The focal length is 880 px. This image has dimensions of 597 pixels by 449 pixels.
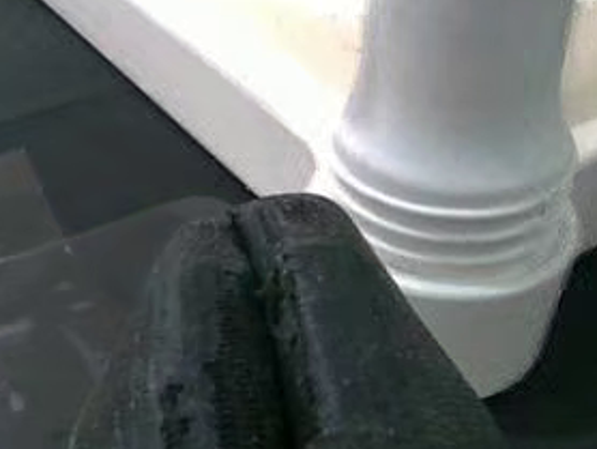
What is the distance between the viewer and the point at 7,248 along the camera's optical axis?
0.766 feet

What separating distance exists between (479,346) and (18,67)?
0.666ft

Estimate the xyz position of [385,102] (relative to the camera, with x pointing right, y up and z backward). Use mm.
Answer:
(15, 21, -153)

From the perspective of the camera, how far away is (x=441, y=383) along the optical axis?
0.225ft

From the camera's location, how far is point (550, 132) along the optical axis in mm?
158

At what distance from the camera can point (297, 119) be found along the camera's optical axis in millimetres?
215

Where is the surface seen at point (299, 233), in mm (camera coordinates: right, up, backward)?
(0, -1, -80)

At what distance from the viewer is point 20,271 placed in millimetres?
227

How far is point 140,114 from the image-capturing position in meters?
0.283

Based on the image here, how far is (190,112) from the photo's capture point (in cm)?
26.2

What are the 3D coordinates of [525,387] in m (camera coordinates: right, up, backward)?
(0.048, -0.035, -0.197)

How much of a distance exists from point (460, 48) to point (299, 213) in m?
0.068

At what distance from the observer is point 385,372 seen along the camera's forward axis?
6.8 centimetres

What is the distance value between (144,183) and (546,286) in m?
0.127

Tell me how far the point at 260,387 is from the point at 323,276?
0.039ft

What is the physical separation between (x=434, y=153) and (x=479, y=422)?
0.090 meters

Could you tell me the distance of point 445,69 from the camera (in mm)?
145
